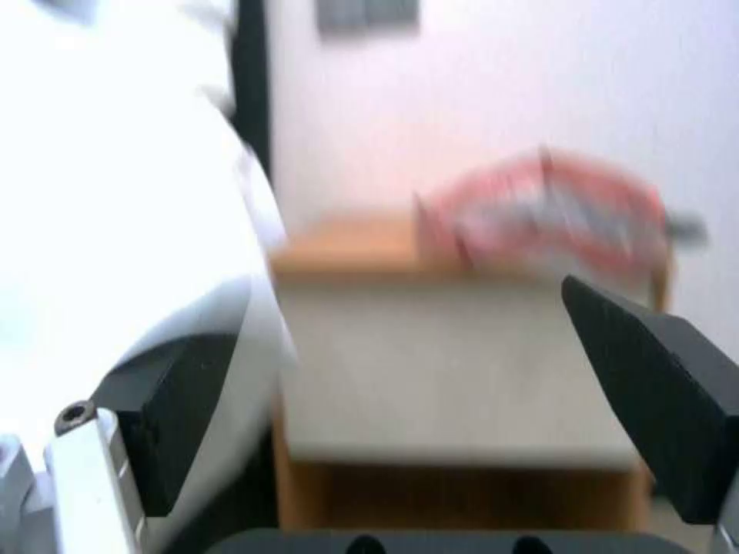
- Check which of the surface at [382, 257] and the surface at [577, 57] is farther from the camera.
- The surface at [577, 57] is the farther one.
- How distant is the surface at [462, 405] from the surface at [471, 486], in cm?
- Around 37.7 cm.
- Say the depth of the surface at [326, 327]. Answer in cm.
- About 38.5 cm from the camera.
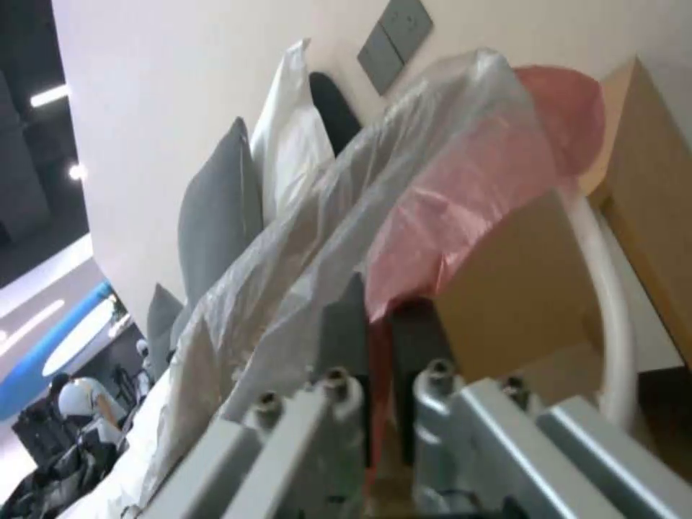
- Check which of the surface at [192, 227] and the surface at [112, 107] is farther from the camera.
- The surface at [112, 107] is the farther one.
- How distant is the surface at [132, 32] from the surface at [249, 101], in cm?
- Around 68.2 cm.
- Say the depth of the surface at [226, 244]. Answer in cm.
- About 74.6 cm from the camera.
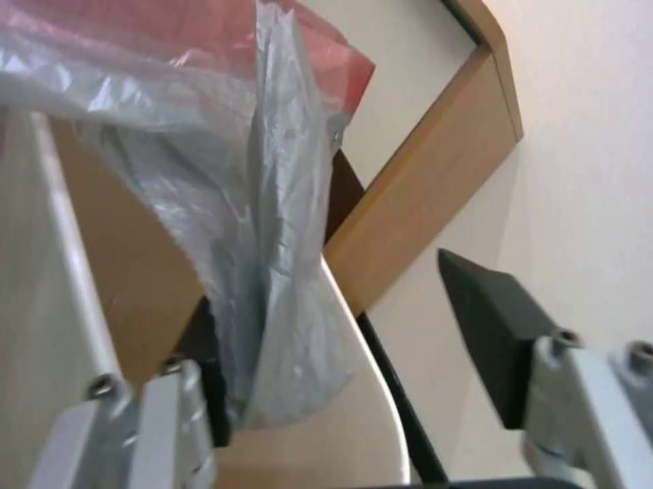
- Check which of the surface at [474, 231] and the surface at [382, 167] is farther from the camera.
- The surface at [474, 231] is the farther one.
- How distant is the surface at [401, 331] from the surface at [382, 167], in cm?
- Around 41.7 cm.
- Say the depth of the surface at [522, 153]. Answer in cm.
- About 57.6 cm from the camera.
